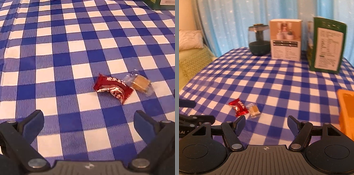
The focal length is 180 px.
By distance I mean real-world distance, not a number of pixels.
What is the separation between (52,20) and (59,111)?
0.688 feet

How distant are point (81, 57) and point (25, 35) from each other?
0.406ft

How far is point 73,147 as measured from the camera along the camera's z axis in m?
0.193

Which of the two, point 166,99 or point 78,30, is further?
point 78,30

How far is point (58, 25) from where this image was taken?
0.330 meters

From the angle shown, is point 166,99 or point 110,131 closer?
point 110,131

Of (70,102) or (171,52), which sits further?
(171,52)

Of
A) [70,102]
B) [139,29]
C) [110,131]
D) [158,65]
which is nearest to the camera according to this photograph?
[110,131]

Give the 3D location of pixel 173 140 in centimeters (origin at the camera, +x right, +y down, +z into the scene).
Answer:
(4.3, 2.8, 7.9)

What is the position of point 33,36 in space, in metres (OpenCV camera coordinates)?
(-0.099, -0.091, 0.305)

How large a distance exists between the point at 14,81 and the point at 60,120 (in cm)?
9.4

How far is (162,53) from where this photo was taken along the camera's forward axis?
292 millimetres

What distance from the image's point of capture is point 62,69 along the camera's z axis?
0.856 ft

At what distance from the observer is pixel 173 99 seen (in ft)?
0.771

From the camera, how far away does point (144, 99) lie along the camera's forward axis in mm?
234

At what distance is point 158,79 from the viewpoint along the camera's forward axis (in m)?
0.258

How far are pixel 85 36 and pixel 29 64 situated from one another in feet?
0.371

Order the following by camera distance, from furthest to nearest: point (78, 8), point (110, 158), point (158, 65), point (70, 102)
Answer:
point (78, 8)
point (158, 65)
point (70, 102)
point (110, 158)

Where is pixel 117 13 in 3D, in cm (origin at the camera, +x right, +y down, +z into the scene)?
(6.7, -16.5, 37.0)

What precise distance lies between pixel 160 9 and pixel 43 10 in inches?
11.48

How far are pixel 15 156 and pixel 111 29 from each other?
0.305 meters

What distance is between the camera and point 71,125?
0.689ft

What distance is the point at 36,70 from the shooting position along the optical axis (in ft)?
0.846
